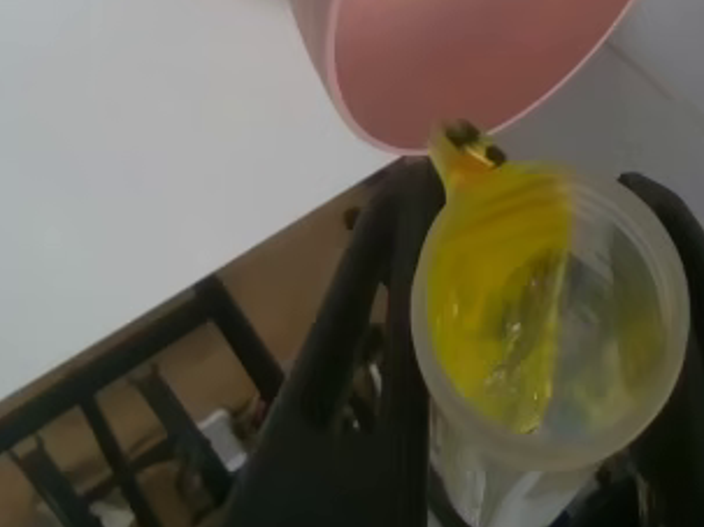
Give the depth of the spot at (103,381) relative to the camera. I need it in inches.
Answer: Depth: 36.2in.
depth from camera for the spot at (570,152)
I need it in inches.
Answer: 22.8in or so.
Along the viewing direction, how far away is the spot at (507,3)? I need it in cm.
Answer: Roughly 30.3cm from the viewpoint.
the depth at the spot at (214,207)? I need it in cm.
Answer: 36.3cm, roughly.
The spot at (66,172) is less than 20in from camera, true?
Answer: Yes.
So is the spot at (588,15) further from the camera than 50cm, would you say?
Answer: No.
